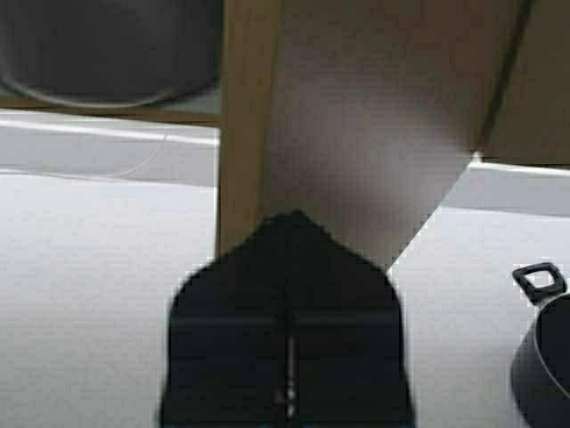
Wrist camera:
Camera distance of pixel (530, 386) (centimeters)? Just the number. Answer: 67
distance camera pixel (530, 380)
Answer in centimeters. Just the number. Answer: 67
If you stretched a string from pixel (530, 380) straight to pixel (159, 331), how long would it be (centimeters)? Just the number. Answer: 46
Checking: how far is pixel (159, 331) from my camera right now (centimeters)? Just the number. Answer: 73
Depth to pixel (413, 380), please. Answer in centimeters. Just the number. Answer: 71
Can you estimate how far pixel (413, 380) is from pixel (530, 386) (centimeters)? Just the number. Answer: 14
